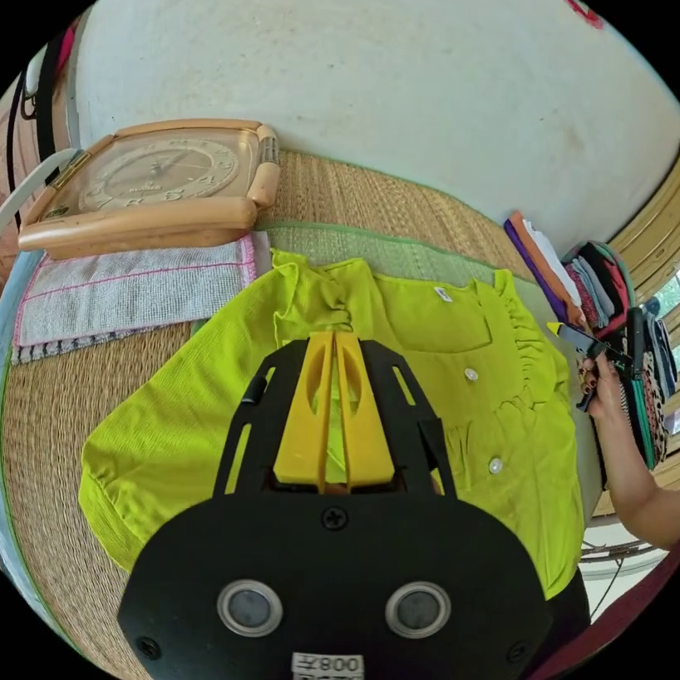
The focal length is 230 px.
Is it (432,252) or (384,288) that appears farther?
(432,252)

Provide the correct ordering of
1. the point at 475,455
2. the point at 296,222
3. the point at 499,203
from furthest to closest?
the point at 499,203
the point at 296,222
the point at 475,455

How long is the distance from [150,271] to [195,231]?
86mm

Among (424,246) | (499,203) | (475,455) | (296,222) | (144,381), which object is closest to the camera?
(144,381)

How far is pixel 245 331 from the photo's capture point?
0.854ft

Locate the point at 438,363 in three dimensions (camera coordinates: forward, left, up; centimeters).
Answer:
(37.3, -16.7, -3.9)

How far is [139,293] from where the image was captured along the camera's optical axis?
23.5 centimetres

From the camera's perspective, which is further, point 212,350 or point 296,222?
point 296,222

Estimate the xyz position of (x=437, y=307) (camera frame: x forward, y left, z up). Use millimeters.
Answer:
(437, -193, 65)

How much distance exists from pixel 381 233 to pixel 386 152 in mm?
388

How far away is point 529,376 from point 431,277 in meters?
0.341

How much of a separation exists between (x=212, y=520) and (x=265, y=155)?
0.507 m

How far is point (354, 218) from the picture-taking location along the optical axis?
486 mm

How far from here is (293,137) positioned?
51.8cm

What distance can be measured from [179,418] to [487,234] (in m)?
1.060

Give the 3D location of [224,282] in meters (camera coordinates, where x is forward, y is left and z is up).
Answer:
(0.281, 0.153, 0.077)

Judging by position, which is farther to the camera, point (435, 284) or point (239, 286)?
point (435, 284)

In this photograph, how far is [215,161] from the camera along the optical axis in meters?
0.372

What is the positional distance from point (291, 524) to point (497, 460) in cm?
44.4

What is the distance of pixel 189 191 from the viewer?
30.7cm

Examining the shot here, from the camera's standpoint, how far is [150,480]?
16.8 centimetres

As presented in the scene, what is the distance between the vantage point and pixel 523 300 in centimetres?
65.3

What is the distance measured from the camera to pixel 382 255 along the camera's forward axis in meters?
0.460
